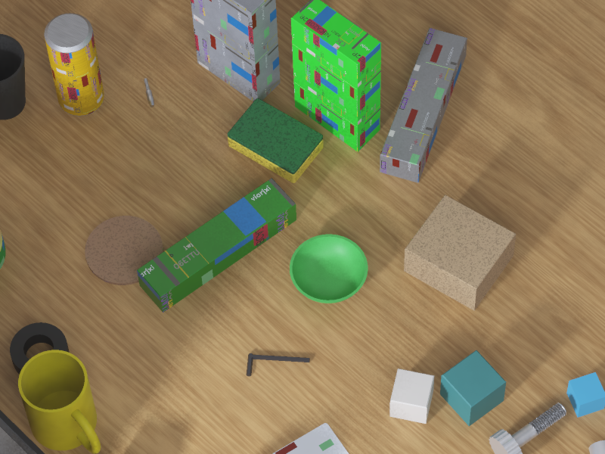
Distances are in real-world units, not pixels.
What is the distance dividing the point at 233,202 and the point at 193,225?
0.170 ft

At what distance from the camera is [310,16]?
2.360 m

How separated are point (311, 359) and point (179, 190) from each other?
259 millimetres

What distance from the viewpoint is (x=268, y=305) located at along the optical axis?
2.381 m

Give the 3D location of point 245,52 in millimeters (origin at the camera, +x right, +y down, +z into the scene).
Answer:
(-63, -193, 2436)

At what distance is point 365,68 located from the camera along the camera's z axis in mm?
2350

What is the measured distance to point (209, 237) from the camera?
93.80 inches

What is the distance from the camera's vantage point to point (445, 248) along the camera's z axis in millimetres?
2354

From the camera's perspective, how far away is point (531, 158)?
2467 millimetres

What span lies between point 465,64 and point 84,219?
18.66 inches

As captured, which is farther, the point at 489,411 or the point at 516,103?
the point at 516,103

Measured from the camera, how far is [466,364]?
2286 mm

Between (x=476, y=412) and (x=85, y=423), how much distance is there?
404mm

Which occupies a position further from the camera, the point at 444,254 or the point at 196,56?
the point at 196,56

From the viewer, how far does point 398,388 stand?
228.4 centimetres

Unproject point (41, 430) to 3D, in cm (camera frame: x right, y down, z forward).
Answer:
(-26.9, 21.0, 226.7)
